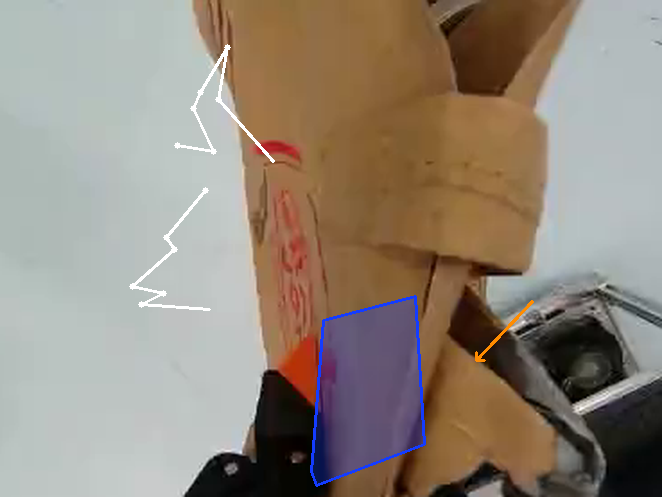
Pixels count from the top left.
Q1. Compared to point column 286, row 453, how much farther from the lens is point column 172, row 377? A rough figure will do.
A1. Something like 26 inches.

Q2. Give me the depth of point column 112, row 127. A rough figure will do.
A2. Around 28 inches.

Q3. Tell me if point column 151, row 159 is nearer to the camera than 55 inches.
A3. Yes

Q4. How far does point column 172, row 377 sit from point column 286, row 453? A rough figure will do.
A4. About 29 inches.

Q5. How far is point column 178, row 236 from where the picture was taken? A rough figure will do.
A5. Approximately 29 inches.

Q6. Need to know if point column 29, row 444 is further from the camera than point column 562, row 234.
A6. Yes

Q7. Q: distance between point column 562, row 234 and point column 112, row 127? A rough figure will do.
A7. They're about 29 inches apart.

